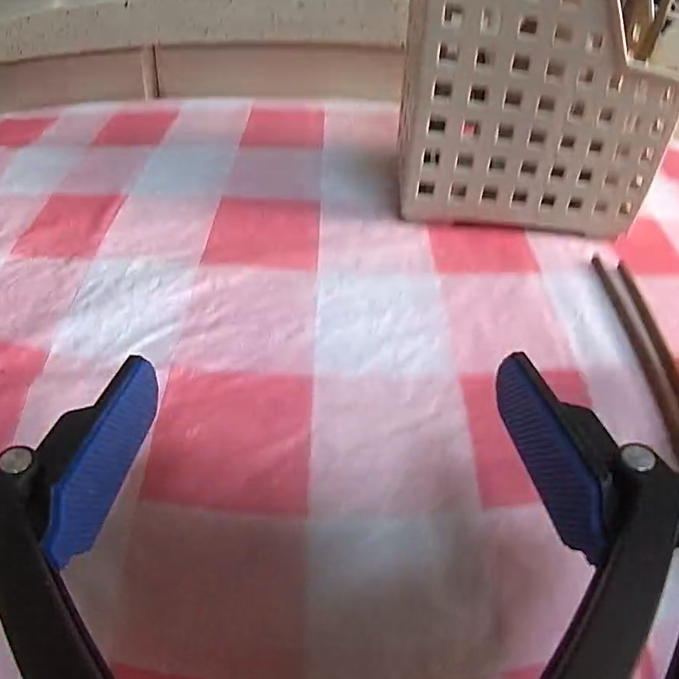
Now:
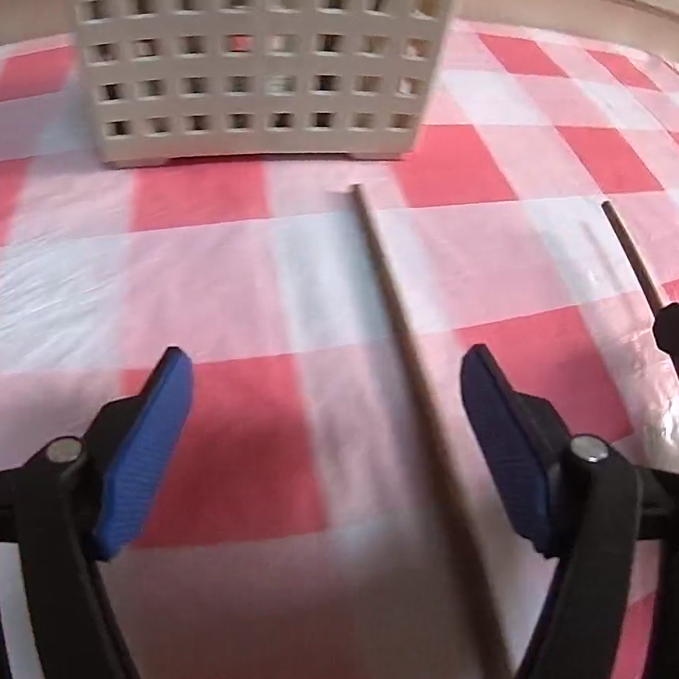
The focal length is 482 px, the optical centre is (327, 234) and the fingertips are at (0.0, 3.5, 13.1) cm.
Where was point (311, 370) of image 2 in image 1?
[593, 381]
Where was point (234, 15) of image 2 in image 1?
[541, 116]
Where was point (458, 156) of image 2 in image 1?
[651, 241]
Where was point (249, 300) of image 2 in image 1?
[543, 331]
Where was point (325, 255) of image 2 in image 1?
[587, 305]
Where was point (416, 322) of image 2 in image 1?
[656, 356]
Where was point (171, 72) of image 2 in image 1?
[484, 151]
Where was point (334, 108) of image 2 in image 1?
[585, 196]
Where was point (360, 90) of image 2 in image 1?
[605, 185]
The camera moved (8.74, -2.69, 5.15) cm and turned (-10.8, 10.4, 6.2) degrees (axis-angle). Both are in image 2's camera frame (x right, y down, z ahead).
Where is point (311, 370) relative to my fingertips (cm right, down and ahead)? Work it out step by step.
In image 1: (593, 381)
Lens distortion: too large to triangulate
Estimated depth: about 14.8 cm
Right of the camera = (x - centre x) * depth / focal length = (311 - 327) * 14.8 / 482 = -0.5 cm
Down from the camera = (y - centre y) * depth / focal length = (370 - 234) * 14.8 / 482 = 4.2 cm
Offset = (right, down, depth) - fingertips = (-0.5, 4.2, 14.8) - (0.0, 3.5, 13.1) = (-0.5, 0.7, 1.7) cm
Between the fingers? maybe
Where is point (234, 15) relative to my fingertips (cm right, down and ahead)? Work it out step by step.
In image 1: (541, 116)
Lens distortion: too large to triangulate
Estimated depth: about 15.3 cm
Right of the camera: about -3.2 cm
Down from the camera: about -7.6 cm
Offset = (right, down, depth) - fingertips = (-3.2, -7.6, 15.3) - (0.0, 3.5, 13.1) = (-3.2, -11.1, 2.2) cm
Between the fingers? no
